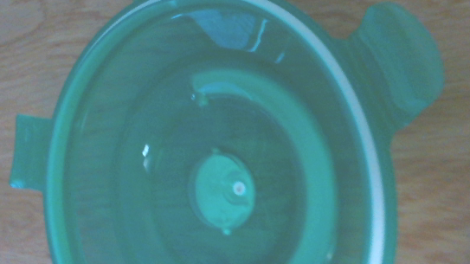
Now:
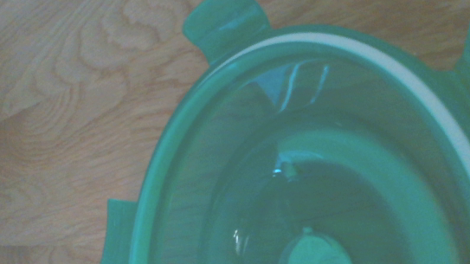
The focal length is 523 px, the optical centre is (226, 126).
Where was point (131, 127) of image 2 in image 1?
[48, 53]
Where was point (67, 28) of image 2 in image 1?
out of view
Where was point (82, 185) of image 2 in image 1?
out of view
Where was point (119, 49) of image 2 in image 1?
out of view
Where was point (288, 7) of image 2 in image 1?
out of view
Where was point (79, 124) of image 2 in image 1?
out of view
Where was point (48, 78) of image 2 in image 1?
out of view
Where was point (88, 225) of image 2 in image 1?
out of view
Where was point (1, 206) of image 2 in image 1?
out of view
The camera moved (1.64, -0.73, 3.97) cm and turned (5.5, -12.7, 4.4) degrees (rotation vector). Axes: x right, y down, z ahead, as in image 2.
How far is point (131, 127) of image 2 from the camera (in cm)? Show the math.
Match in image 1: (48, 53)
Lens distortion: small
Without the rotation = (48, 53) rotated by (-5.5, 12.7, -4.4) degrees = (168, 115)
Disparity in x = 168 - 131 = 37 px
Pixels from centre = 168 - 226 = -58 px
Depth = (focal length · move right - pixels from centre · move ahead) / disparity = (523 · 1.64 - (-58) · 3.97) / 37 = (857.72 - (-230.26)) / 37 = 1087.98 / 37 = 29.4 cm
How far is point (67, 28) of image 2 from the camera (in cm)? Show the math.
Match in image 1: out of view, so can't triangulate
Estimated depth ≈ 35.4 cm
